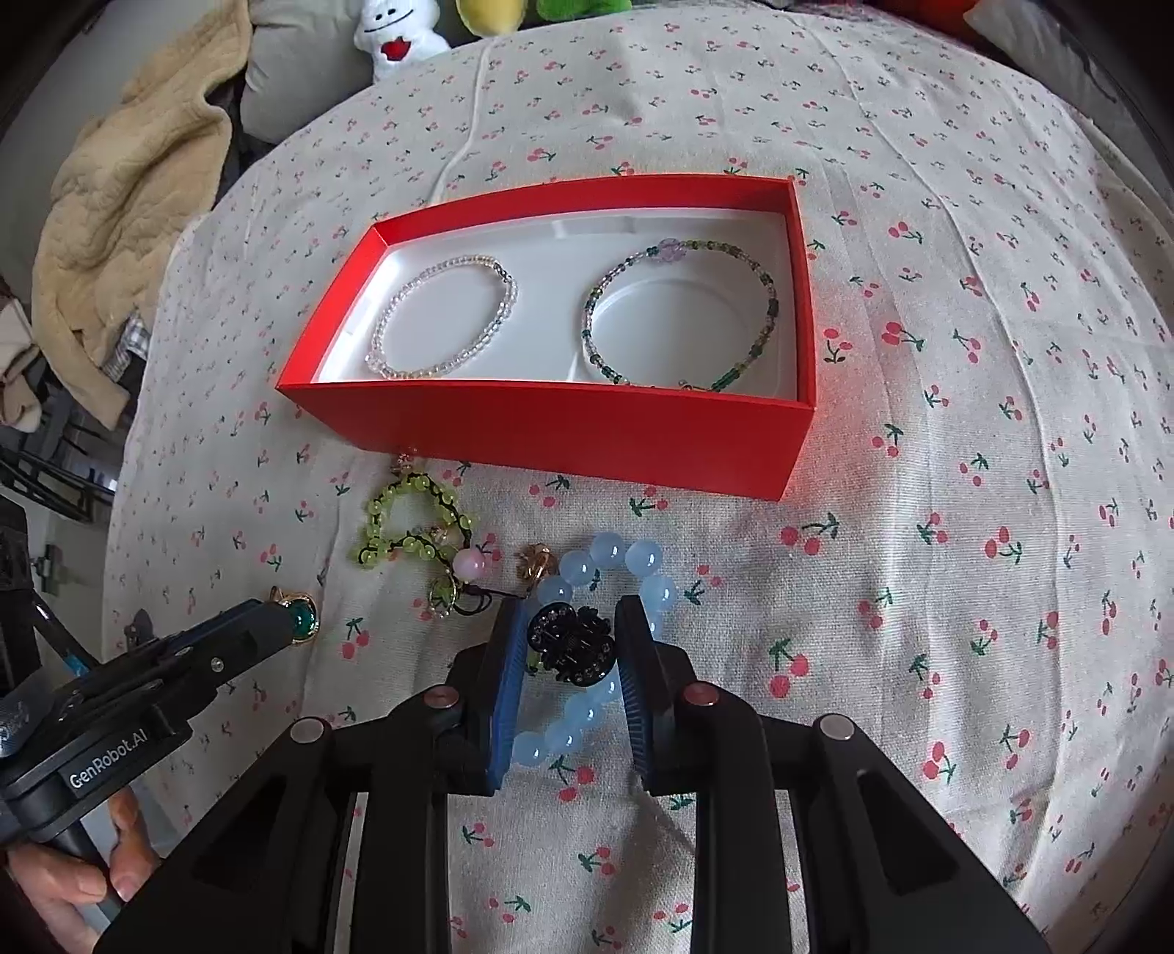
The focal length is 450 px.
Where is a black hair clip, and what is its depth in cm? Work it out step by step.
Location: (572, 643)
Opposite edges: (538, 612), (608, 672)
Apparent span = sqrt((608 - 538)^2 + (672 - 612)^2) = 92 px
True span ≈ 2.6 cm
Depth = focal length * true span / apparent span = 450 * 2.6 / 92 = 12.7 cm
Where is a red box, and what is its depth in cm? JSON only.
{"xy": [706, 442], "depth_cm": 10.9}
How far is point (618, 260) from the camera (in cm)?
14.1
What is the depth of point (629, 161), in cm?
19.4
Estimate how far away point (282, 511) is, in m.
0.191
